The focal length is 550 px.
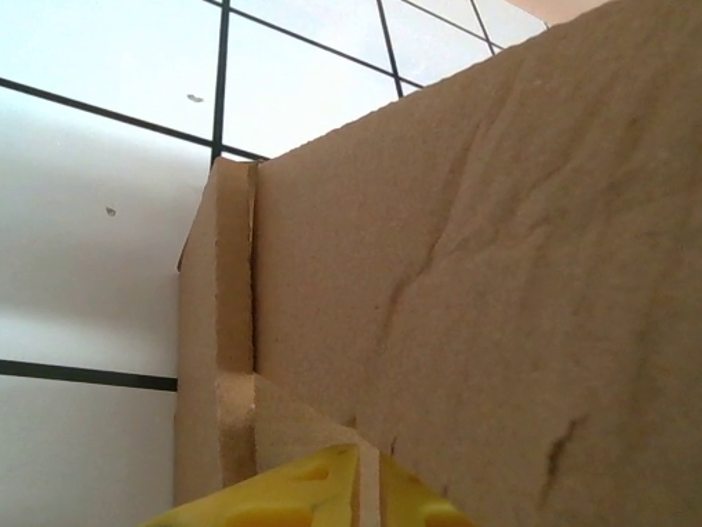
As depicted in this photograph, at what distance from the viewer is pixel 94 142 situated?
18.7 centimetres

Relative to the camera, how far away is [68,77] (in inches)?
7.77

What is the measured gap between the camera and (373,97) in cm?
28.9

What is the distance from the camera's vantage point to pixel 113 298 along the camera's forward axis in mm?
158

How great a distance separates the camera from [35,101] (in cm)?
18.5

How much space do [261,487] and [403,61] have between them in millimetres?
299

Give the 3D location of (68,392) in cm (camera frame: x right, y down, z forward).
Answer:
(-7.2, 3.3, 13.8)

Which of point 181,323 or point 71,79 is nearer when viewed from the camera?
point 181,323

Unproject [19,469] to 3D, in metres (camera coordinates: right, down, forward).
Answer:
(-0.076, 0.047, 0.124)

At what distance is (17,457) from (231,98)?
6.31 inches

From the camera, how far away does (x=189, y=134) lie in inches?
8.27

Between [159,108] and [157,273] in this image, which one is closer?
[157,273]

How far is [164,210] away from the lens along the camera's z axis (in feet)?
0.605

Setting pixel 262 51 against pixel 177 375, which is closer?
pixel 177 375

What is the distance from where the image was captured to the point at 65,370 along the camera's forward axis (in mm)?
141

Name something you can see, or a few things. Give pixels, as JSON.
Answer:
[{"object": "paper box", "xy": [542, 287]}]

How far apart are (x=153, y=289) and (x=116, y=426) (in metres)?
0.044

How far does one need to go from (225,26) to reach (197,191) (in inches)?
4.27
